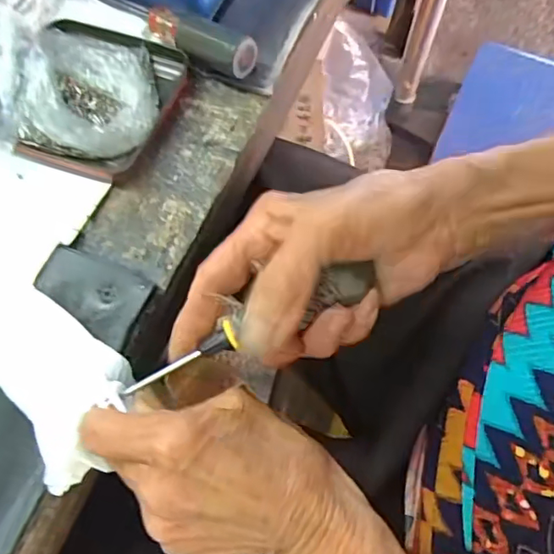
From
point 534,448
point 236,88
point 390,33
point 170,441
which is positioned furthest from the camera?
point 390,33

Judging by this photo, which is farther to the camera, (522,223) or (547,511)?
(522,223)

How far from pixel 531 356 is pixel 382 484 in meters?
0.121

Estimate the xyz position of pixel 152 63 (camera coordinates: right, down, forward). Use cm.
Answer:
(-7.8, -13.3, 34.5)

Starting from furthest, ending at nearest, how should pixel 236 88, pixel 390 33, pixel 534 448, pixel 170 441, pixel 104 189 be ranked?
pixel 390 33, pixel 236 88, pixel 104 189, pixel 534 448, pixel 170 441

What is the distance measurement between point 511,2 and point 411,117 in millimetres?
559

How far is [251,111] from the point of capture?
33.8cm

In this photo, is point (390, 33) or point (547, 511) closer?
point (547, 511)

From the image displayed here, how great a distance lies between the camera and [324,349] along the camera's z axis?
9.29 inches

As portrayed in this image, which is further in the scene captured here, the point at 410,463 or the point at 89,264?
the point at 410,463

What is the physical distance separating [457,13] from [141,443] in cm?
145.0

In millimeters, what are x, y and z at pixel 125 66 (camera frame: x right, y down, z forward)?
(-88, -122, 319)

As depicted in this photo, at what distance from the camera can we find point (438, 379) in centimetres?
37.1

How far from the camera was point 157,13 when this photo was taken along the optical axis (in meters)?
0.348

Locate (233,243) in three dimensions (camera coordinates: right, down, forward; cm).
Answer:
(-1.9, -1.5, 24.5)

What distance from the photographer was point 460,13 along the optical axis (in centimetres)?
137.3

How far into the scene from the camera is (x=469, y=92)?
3.333 ft

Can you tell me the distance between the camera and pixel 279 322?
0.213 meters

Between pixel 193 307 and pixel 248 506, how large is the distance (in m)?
0.086

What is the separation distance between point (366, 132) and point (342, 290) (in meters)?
0.953

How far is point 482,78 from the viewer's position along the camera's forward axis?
1023mm

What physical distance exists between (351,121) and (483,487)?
0.962 metres

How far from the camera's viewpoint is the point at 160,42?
1.150 ft
